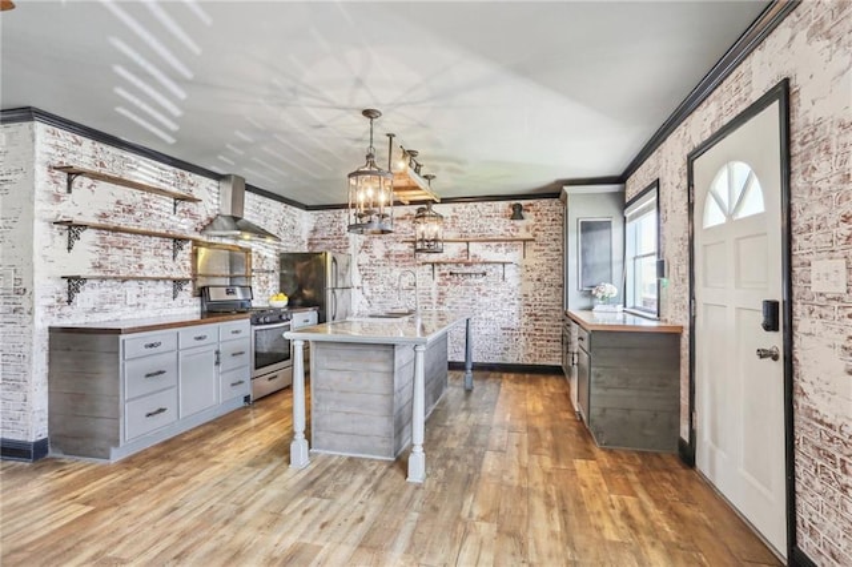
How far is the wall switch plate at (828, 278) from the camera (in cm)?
168.5
